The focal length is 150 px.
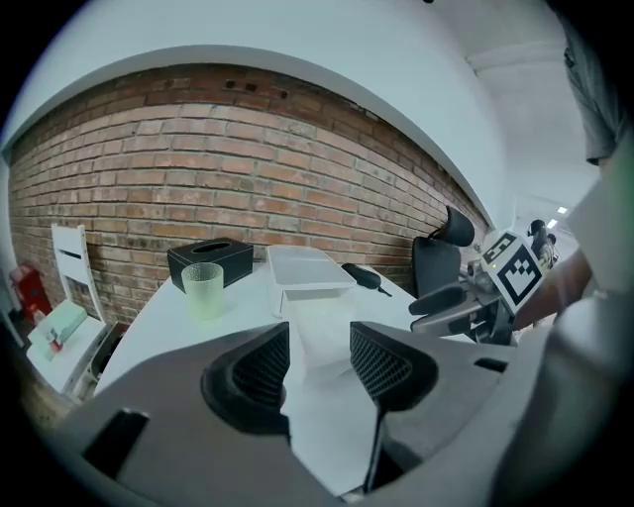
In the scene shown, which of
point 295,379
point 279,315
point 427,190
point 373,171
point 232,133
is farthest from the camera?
point 427,190

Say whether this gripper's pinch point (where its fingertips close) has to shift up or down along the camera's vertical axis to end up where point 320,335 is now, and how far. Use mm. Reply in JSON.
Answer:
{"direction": "down", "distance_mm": 106}

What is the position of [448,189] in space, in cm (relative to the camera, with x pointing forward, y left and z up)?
(82.7, -93.4, 43.9)

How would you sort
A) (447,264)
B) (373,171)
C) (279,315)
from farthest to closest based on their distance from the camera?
(447,264)
(373,171)
(279,315)

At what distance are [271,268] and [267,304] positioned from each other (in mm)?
86

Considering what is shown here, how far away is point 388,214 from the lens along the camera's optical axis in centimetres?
68.5

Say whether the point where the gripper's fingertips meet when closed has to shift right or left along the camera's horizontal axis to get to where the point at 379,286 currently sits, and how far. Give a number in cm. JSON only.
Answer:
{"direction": "right", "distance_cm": 21.2}

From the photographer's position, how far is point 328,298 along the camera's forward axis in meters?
0.374

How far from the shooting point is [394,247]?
0.775 m

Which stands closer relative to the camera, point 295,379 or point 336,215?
point 295,379

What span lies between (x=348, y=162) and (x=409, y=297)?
0.567 metres

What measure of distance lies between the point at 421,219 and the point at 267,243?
0.871m

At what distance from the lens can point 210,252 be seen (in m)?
0.315

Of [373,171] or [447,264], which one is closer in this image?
[373,171]

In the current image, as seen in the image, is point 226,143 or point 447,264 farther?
point 447,264

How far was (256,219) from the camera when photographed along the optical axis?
0.484m

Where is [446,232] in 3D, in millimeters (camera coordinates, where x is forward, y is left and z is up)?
(523, -549, 78)

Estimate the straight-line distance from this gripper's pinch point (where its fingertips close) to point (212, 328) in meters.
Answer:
0.249

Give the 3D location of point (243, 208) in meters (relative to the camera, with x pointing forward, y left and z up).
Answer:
(0.457, 0.252, 0.141)

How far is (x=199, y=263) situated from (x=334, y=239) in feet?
1.590

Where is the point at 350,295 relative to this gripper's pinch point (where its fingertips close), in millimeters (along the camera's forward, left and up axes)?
(253, -72, -61)

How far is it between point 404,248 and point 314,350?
2.633ft

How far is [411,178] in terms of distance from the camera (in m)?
0.669

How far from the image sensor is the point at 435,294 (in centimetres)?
21.4

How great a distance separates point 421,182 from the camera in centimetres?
70.5

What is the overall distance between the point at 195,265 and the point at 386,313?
0.479 metres

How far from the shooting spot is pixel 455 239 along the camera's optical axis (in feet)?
1.896
